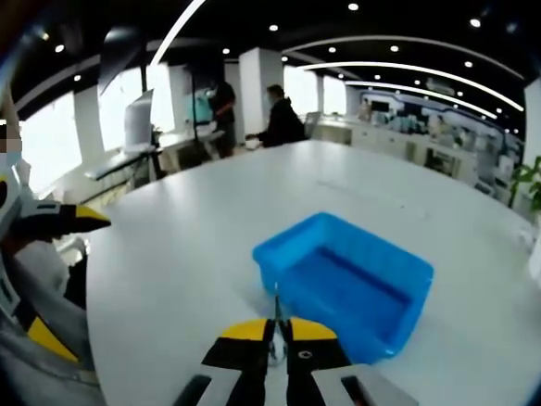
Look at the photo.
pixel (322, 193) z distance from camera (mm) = 447
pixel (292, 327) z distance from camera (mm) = 82
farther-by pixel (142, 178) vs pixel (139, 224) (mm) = 1418
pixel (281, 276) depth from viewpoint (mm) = 172
